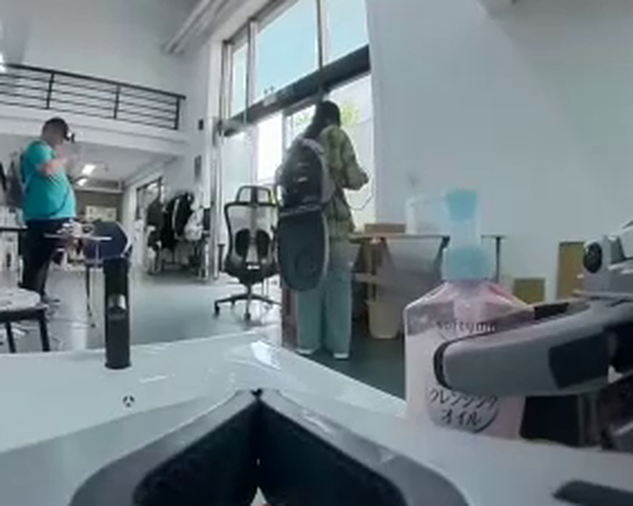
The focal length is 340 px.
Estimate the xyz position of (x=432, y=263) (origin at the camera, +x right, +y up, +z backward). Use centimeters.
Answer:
(80.2, -7.4, -233.4)

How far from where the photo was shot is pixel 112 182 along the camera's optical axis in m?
6.06

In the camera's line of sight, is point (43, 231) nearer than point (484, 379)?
No

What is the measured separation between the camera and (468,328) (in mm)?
167

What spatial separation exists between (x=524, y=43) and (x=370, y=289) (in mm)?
2064

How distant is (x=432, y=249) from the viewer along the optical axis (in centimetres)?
230.9

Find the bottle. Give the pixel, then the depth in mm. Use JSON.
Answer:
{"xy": [448, 314], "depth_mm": 175}

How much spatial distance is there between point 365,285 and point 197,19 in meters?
5.15

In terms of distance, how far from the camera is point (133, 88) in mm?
4931

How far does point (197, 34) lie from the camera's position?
5.01 m

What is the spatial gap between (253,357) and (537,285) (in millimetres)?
2072

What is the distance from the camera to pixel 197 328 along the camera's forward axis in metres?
2.37

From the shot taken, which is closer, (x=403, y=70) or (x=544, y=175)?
(x=544, y=175)

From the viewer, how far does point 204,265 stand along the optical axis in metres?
4.71

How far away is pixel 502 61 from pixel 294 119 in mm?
2509

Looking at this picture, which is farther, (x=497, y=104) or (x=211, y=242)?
(x=211, y=242)

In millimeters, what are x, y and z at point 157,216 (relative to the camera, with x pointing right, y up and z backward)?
(-2552, 583, -5002)

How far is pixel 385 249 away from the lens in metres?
2.55
